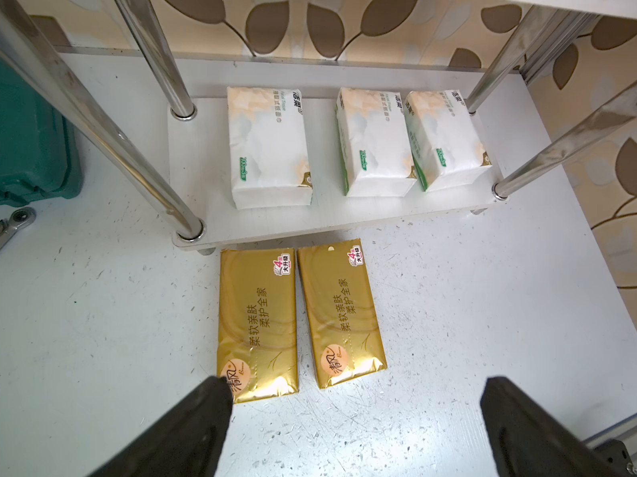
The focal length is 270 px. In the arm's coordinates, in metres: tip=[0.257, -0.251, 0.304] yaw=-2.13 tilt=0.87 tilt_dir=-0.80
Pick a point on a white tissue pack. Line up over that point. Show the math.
White tissue pack: pixel (267, 130)
Where the gripper would land: (297, 360)
Error right in the picture ≈ -0.061 m
Error up in the picture ≈ 0.235 m
Picture right, in the arm's axes = (cos(yaw), sin(yaw)) = (cos(-2.13), sin(-2.13)) = (-0.531, -0.848)
Picture up, in the arm's axes = (-sin(yaw), cos(yaw)) = (0.848, -0.531)
Move = error right × picture right + error up × picture up = -0.061 × (-0.531, -0.848) + 0.235 × (0.848, -0.531) = (0.232, -0.073) m
New position = tip + move = (0.257, -0.251) + (0.232, -0.073) = (0.489, -0.324) m
Length of the move = √(0.232² + (-0.073)²) = 0.243 m
Lined up already (within 0.02 m)? 0.243 ≥ 0.02, so no
